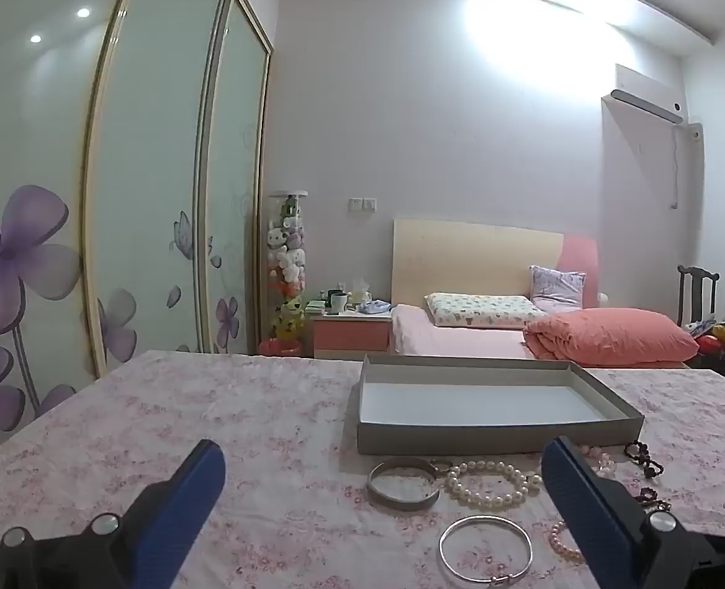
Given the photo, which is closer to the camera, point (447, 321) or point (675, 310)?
point (447, 321)

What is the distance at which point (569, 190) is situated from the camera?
2.389 metres

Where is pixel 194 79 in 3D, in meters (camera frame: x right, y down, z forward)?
(-0.739, -0.960, 1.364)

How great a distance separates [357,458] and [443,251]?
2.181 meters

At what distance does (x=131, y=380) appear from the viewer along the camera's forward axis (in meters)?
0.491

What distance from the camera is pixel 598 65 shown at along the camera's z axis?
87.28 inches

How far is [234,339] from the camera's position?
2070mm

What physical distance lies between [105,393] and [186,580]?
364mm

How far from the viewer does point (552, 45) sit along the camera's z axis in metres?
2.213

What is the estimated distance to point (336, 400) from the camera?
465 mm

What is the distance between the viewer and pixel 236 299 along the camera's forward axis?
2.131 m

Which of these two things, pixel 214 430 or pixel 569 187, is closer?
pixel 214 430

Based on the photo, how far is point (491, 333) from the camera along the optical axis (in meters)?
1.915

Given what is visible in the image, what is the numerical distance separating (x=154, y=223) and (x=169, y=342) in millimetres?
466

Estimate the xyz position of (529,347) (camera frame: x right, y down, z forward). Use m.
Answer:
(0.791, 0.241, 1.672)

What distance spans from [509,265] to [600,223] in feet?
2.842

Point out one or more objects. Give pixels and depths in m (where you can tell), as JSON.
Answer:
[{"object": "wide silver bangle", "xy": [403, 483]}, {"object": "counter", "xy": [263, 584], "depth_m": 0.181}, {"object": "thin silver bangle", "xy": [485, 555]}, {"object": "white pearl bracelet", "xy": [491, 483]}]

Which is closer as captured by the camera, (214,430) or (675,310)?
(214,430)
